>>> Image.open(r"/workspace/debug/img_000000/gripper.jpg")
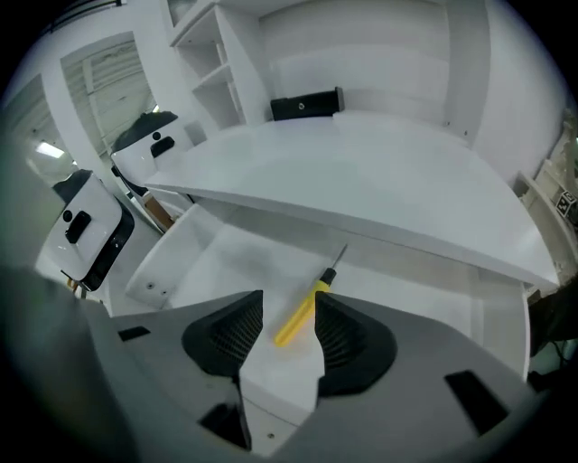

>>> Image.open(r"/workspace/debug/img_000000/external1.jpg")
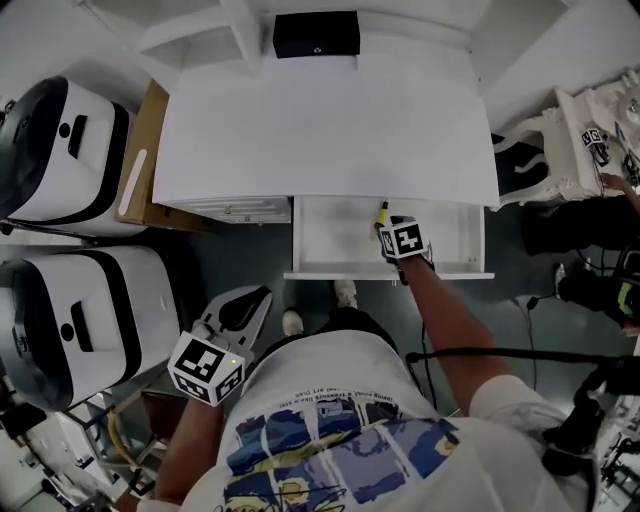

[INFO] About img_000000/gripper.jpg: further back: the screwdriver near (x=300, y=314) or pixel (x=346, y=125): pixel (x=346, y=125)
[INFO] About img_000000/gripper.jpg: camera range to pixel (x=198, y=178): 18.4 centimeters
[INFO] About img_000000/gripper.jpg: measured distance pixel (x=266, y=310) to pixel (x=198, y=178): 22.1 centimeters
